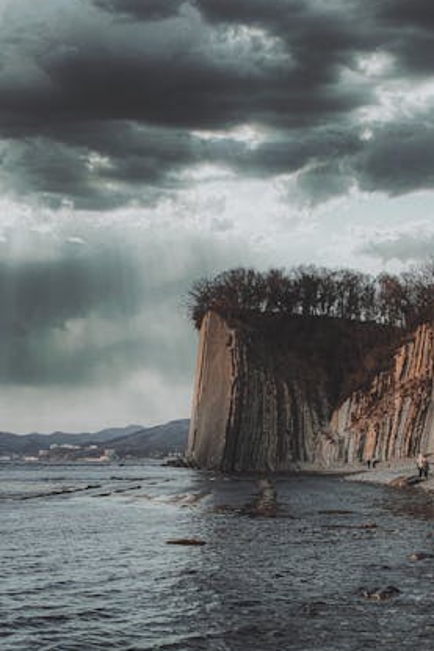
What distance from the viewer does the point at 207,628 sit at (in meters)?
10.4

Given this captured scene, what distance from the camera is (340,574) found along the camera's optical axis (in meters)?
15.1

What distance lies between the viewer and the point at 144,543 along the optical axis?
20963 mm

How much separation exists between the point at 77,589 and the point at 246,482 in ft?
156

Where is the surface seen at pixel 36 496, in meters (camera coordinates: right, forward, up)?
(-11.27, 45.95, -10.72)

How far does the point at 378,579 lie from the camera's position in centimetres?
1448

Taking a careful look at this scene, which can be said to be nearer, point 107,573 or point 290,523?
point 107,573

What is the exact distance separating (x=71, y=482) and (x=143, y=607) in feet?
195

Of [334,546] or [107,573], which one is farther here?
[334,546]

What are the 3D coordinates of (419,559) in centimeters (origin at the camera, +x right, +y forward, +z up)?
(465, 1702, -538)

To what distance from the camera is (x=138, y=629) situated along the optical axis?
10.4 meters

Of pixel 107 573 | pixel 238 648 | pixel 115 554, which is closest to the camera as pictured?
pixel 238 648

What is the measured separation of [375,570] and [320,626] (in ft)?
18.5

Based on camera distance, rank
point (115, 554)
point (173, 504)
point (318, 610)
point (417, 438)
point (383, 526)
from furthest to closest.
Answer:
point (417, 438) > point (173, 504) > point (383, 526) > point (115, 554) > point (318, 610)

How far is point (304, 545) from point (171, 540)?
3.88m

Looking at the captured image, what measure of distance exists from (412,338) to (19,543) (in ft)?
207

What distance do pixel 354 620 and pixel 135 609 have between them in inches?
139

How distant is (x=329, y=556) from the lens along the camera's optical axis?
59.1 ft

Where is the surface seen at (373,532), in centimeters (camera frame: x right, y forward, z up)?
(484, 2290, -641)

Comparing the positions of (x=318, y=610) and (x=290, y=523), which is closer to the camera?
(x=318, y=610)

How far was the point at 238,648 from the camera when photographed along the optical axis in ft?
30.4

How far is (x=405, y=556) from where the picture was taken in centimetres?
1757

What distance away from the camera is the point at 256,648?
365 inches
